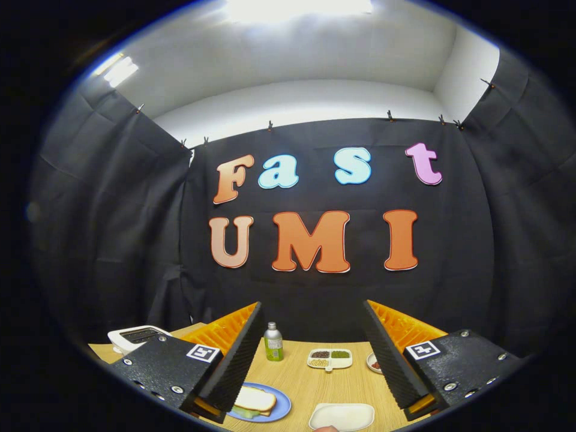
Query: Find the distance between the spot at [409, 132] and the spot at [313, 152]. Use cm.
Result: 59.5cm
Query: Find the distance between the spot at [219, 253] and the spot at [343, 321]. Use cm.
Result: 77.1cm
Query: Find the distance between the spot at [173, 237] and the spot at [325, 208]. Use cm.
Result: 100.0cm
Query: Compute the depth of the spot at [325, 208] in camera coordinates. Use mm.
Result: 909mm
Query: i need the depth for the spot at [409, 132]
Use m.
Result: 0.891m
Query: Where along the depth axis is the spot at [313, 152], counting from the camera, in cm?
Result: 102.1cm
